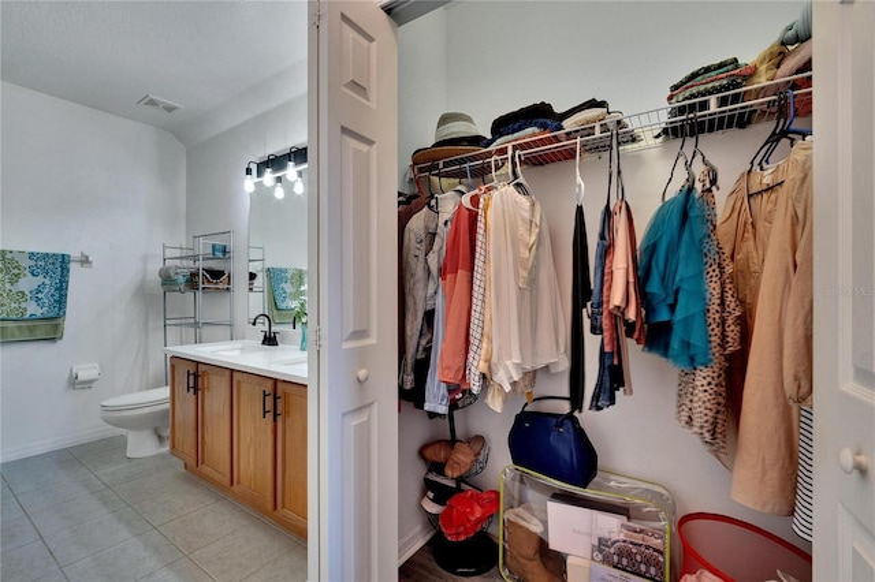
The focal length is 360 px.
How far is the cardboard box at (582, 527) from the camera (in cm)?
139.5
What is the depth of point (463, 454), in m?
1.662
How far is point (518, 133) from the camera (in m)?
1.441
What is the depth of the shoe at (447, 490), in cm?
169.0
